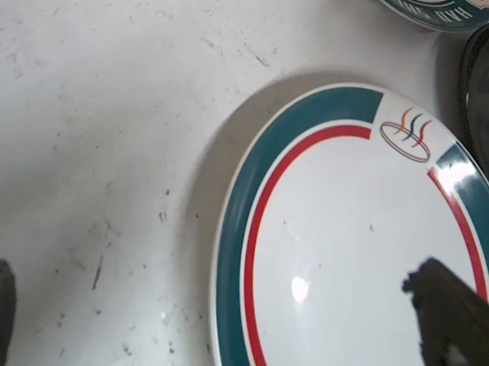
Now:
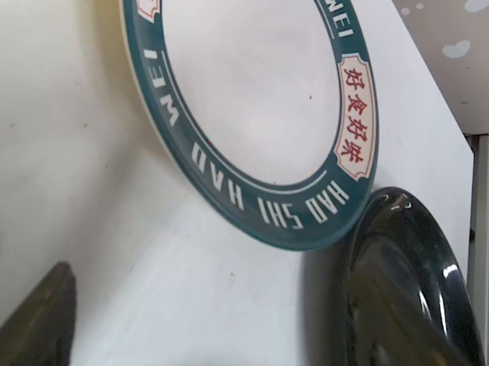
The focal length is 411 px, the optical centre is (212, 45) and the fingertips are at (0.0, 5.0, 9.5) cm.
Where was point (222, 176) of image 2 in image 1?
out of view
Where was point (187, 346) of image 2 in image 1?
[354, 61]
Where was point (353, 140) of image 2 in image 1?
out of view
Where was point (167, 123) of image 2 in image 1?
out of view
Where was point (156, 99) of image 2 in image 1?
out of view
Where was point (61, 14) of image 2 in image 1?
out of view
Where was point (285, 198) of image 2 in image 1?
[418, 5]
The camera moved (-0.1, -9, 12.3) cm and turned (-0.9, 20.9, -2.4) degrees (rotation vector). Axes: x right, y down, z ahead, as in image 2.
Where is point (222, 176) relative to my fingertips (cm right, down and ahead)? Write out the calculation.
In image 1: out of view, so can't triangulate
Depth ≈ 16.1 cm
Right of the camera ≈ 0.4 cm
Down from the camera ≈ 4.8 cm
Offset = (right, down, depth) - fingertips = (0.4, 4.8, 16.1) - (0.0, 5.0, 9.5) = (0.4, -0.2, 6.6) cm
Between the fingers? no
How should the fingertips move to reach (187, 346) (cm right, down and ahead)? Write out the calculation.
In image 1: (354, 61)
Lens distortion: small
Without the rotation = (354, 61) rotated by (0.9, -20.9, 2.4) degrees = (198, 56)
Parallax in y = 56 - 346 = -290 px
Pixels from centre = 56 - 45 = 11 px
Depth = (focal length · move down - pixels from centre · move ahead) / parallax = (411 · (-9) - 11 · 12.3) / (-290) = (-3699 - 135.3) / (-290) = -3834.3 / (-290) = 13.2 cm
Right of the camera ≈ -0.8 cm
Down from the camera ≈ 9.1 cm
Offset = (right, down, depth) - fingertips = (-0.8, 9.1, 13.2) - (0.0, 5.0, 9.5) = (-0.8, 4.1, 3.7) cm
Between the fingers? no
